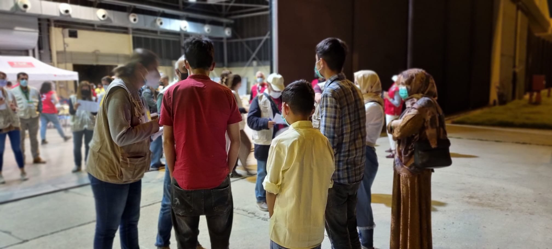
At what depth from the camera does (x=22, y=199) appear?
17.6 ft

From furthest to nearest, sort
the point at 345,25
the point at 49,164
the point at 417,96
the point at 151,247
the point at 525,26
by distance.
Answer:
the point at 525,26 → the point at 345,25 → the point at 49,164 → the point at 151,247 → the point at 417,96

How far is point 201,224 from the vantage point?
13.8 feet

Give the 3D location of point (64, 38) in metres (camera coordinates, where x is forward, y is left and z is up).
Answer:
(8.33, 4.54, 1.84)

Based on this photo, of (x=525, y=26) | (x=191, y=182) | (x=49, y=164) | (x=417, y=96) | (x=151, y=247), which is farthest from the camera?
(x=525, y=26)

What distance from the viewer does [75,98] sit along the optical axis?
704cm

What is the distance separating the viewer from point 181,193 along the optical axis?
2305 millimetres

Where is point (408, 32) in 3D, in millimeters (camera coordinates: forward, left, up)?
(10852, -3700, 2568)

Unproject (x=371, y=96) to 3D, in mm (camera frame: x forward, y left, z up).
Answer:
(3559, -880, 255)

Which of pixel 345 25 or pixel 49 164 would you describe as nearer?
pixel 49 164

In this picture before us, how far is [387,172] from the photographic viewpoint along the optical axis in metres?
6.27

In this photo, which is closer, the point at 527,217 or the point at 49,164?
the point at 527,217

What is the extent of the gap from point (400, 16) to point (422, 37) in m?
1.23

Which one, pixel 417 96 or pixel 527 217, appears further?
pixel 527 217

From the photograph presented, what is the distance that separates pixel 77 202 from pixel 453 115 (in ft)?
42.3

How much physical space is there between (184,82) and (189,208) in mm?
744

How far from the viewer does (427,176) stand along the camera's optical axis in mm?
2938

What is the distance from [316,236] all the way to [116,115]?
1428 millimetres

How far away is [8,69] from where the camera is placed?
6508mm

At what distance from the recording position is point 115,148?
8.50 ft

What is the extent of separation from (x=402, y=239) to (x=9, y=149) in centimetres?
1002

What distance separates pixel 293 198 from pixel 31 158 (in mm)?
8275

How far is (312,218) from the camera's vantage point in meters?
2.11
